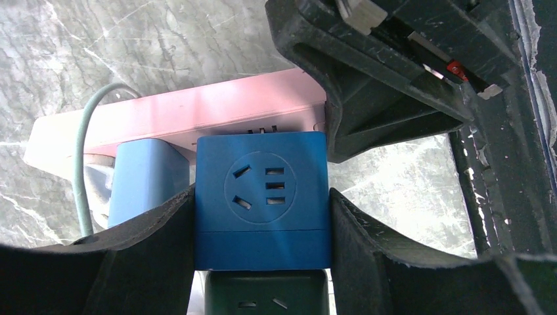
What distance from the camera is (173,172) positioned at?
5.86 inches

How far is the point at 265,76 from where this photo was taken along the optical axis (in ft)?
0.474

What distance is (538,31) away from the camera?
216mm

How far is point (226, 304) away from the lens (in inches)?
4.62

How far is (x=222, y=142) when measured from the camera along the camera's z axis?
4.90 inches

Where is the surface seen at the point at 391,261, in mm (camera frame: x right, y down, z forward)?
(25, 23, 63)

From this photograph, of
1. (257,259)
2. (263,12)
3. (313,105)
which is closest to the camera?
(257,259)

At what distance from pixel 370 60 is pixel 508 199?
0.754 feet

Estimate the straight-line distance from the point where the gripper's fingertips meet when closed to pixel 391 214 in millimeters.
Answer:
136

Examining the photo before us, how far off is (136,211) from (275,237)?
6.7 cm

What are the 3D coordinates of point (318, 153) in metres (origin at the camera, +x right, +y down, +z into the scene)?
(0.018, -0.003, 0.122)

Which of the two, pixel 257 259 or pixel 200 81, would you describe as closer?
pixel 257 259

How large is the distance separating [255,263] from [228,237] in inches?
0.59

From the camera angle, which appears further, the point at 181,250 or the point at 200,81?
the point at 200,81

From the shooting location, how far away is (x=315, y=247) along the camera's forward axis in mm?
114

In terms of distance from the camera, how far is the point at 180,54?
9.07 inches

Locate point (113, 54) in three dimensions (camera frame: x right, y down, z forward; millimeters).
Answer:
(-136, -86, 232)

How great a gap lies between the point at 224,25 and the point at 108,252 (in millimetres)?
209

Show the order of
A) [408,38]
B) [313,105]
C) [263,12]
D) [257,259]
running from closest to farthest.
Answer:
[408,38], [257,259], [313,105], [263,12]

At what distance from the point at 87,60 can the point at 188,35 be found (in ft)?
0.288

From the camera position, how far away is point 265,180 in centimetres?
12.0

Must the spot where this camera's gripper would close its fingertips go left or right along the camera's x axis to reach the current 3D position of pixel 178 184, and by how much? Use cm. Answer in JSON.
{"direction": "left", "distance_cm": 4.8}

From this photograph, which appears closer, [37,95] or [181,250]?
[181,250]

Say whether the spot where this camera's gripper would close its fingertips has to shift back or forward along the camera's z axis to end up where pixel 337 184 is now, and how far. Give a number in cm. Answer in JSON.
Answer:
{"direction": "forward", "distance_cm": 8.6}

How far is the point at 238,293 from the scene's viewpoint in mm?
117

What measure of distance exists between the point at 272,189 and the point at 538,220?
0.811ft

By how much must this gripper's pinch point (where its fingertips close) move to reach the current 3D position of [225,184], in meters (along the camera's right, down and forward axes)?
(-0.016, -0.007, -0.028)
